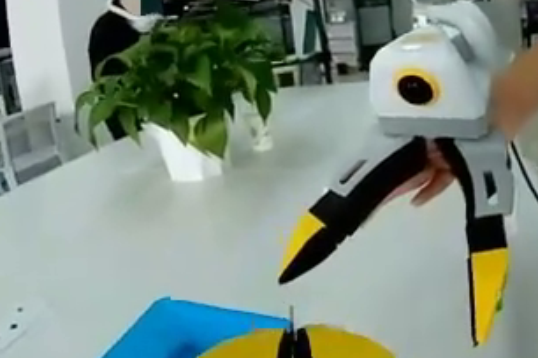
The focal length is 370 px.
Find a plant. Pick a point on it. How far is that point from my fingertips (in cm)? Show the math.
Where the fingertips would meet: at (300, 334), depth ≈ 11.6 cm
Plant: at (180, 81), depth ≈ 57.2 cm
Forward = object depth - fingertip depth = 57.2 - 11.6 = 45.6 cm
Right of the fingertips ≈ -18.1 cm
Down from the fingertips ≈ -18.7 cm
Distance = sqrt(forward^2 + right^2 + down^2) = sqrt(45.6^2 + (-18.1)^2 + (-18.7)^2) = 52.5 cm
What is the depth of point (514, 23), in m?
4.818
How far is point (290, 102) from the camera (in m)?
1.435
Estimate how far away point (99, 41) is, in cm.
130.7
